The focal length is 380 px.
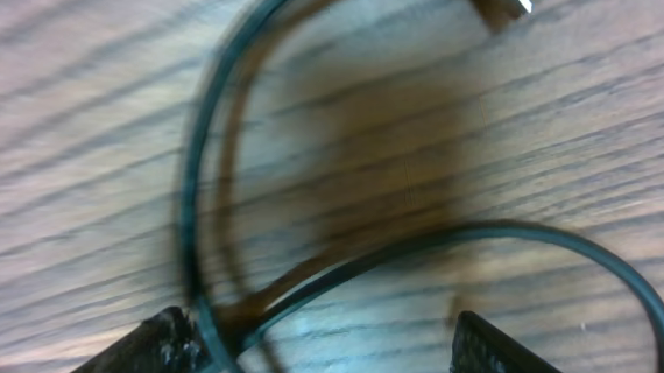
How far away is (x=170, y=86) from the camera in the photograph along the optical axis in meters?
0.090

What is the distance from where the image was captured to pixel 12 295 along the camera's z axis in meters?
0.105

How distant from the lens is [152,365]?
0.072 m

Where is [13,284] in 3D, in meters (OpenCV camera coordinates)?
(-0.090, 0.028, 0.104)

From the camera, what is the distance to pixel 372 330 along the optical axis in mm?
105

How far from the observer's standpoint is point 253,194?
9.6 cm

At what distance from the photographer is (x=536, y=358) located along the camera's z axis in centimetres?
6.9

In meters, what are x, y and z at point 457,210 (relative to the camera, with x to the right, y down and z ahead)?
(0.032, 0.006, 0.096)

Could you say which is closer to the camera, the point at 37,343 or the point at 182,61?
the point at 182,61

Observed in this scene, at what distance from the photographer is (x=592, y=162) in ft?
0.302

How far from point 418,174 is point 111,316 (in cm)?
9.4

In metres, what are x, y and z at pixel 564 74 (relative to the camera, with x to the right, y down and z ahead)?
(0.053, -0.026, 0.087)

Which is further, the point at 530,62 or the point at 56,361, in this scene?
the point at 56,361

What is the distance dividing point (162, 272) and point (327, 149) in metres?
0.056

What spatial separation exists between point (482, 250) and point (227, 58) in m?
0.079

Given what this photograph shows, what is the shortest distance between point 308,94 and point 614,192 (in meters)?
0.079

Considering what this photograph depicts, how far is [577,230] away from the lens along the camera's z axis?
0.096 metres

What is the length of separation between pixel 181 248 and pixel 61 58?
5.4 cm

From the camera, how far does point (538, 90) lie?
0.088 metres
